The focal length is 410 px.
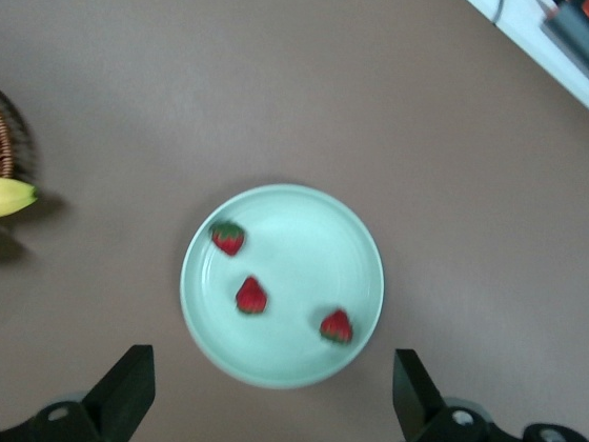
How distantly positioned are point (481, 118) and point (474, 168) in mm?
53

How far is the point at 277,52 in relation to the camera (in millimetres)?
406

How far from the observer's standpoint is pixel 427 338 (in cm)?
43.2

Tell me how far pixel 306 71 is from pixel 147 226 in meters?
0.225

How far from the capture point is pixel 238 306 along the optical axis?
397 mm

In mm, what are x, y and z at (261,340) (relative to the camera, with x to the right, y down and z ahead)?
(-34, 122, 419)

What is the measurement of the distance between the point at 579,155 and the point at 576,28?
0.418ft

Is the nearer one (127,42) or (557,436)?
(557,436)

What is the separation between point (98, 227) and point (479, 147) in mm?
400

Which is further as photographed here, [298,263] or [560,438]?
[298,263]

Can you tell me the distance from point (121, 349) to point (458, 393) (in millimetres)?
360

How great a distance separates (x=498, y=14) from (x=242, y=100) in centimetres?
28.1

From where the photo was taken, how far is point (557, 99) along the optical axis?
1.374 ft

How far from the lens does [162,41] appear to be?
40.2 cm

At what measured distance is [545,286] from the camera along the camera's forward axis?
1.418 ft

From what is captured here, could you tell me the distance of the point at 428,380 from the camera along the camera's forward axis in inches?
4.89

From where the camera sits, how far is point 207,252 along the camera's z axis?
406 millimetres

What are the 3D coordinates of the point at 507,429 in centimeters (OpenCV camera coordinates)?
(23.3, 22.9, 44.1)

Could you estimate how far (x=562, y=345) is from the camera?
0.437 m

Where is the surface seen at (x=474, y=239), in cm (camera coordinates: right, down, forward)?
(19.0, 1.9, 42.6)
